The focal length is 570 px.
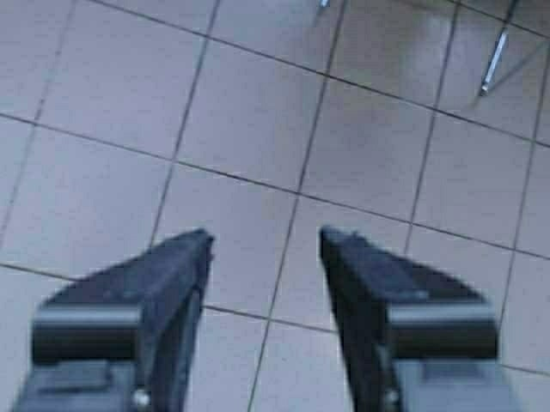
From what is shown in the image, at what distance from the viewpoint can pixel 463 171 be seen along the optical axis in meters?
1.473

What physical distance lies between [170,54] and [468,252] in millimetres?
881

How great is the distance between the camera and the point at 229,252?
1.313m

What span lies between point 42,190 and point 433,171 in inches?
36.62

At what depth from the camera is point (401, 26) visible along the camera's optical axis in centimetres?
145.1

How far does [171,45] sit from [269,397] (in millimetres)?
843

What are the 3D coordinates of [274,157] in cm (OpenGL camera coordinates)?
(-0.6, 16.2, -135.5)

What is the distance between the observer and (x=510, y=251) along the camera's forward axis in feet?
4.926

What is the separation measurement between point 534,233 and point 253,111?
825mm

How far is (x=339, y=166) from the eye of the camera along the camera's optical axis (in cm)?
139.7

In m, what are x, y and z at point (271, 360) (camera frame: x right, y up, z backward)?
(-0.014, -0.314, -1.323)

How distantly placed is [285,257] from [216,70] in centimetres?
46.4

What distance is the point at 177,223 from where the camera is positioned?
125.7 cm

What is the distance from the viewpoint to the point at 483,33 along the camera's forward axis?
150.2cm

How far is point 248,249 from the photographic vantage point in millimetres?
1328

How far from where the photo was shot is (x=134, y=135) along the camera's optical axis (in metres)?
1.272

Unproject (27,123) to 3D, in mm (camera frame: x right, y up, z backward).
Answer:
(-539, 222, -1228)

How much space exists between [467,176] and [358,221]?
1.069 feet
